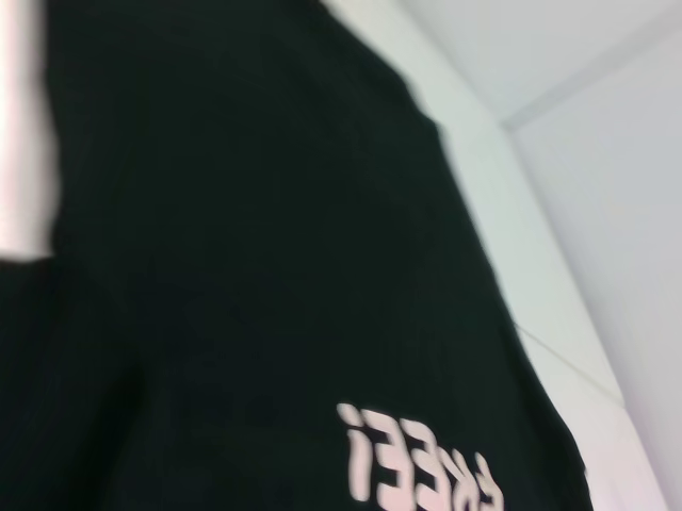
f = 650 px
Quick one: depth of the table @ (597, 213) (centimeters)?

101.2 cm

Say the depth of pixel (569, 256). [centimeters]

102.1 cm

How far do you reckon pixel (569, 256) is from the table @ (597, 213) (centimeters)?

7.7 cm

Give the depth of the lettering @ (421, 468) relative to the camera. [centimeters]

36.7 cm

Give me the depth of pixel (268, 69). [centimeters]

47.1 cm

